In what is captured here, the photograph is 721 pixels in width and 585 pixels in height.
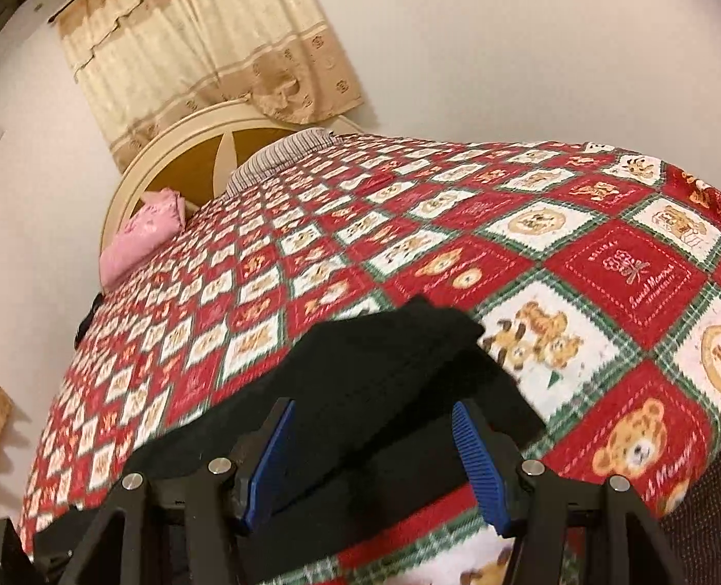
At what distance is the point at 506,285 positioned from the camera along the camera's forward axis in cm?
19.3

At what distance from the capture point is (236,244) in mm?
677

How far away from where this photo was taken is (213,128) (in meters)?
1.402

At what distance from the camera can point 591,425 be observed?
0.102 metres

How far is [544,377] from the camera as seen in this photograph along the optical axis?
0.132 m

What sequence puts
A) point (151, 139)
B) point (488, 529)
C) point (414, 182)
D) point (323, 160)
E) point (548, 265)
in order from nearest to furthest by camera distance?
1. point (488, 529)
2. point (548, 265)
3. point (414, 182)
4. point (323, 160)
5. point (151, 139)

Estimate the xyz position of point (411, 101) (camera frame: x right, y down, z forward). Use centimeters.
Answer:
(28.0, -112.0, 160.7)

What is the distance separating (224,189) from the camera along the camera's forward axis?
1.563 metres

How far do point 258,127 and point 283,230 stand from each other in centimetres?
121.3

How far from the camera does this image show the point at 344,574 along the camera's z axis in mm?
102

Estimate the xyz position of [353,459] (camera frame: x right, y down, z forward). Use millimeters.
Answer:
(-4, 85, 147)

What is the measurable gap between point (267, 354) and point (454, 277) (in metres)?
0.180

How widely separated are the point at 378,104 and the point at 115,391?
183.1 cm

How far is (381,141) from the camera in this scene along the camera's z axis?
99.2 centimetres

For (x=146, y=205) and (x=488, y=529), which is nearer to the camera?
(x=488, y=529)

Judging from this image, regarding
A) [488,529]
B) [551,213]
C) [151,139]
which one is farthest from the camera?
[151,139]

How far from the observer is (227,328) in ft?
1.248

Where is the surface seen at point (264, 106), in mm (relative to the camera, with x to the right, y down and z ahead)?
(-510, -988, 1427)

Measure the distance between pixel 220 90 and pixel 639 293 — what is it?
1909 mm

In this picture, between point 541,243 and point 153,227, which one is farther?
point 153,227

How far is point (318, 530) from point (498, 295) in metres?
0.171

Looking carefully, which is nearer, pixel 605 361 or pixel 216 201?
pixel 605 361

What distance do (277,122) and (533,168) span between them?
4.964 ft
